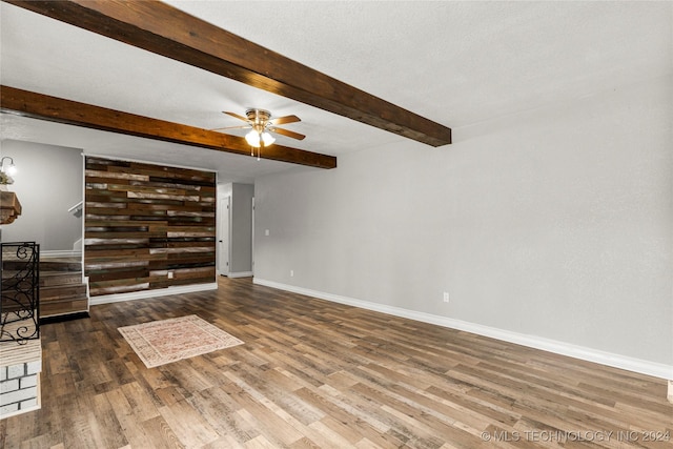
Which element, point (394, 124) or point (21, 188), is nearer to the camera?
point (394, 124)

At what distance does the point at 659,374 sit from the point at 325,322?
342 cm

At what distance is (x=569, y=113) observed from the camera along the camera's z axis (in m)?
3.33

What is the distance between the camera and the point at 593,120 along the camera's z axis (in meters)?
3.19

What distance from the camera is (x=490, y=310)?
390 centimetres

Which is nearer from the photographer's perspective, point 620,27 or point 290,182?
point 620,27

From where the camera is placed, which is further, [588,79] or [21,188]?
[21,188]

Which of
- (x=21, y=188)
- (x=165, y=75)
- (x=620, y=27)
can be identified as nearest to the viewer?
(x=620, y=27)

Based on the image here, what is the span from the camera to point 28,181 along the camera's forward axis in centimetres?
606

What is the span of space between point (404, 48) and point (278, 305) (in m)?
4.38

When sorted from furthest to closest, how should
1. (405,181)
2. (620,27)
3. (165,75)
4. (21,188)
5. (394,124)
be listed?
(21,188), (405,181), (394,124), (165,75), (620,27)

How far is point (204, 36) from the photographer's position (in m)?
2.00

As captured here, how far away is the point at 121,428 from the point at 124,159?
16.4 ft

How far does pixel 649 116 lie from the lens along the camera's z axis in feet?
9.55

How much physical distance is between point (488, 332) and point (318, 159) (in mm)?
3634

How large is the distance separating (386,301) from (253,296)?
267 cm

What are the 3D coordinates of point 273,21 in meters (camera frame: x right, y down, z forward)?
(-0.38, -1.25, 2.00)

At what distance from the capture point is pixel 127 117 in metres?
3.59

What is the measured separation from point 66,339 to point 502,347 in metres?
4.95

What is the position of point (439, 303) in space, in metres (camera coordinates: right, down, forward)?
(1.38, 1.06, 4.38)

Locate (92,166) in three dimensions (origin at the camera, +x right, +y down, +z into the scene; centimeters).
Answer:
(-411, -97, 548)

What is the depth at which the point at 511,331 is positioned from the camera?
372cm

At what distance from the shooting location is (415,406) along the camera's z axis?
2.39 m
